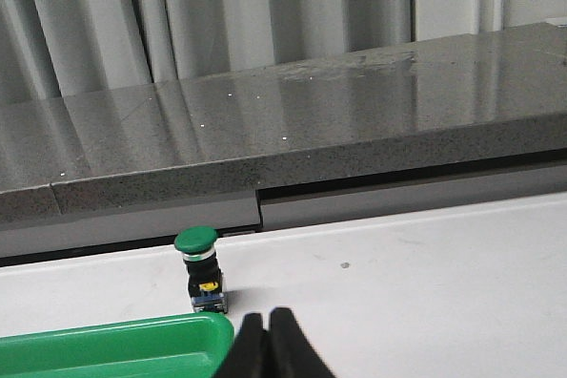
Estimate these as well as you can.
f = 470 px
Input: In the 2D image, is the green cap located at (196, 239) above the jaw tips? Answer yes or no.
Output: Yes
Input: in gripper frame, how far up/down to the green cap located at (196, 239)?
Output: Down by 3.5 in
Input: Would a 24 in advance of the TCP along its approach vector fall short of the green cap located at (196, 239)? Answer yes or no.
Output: No
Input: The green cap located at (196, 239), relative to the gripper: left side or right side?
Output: Left
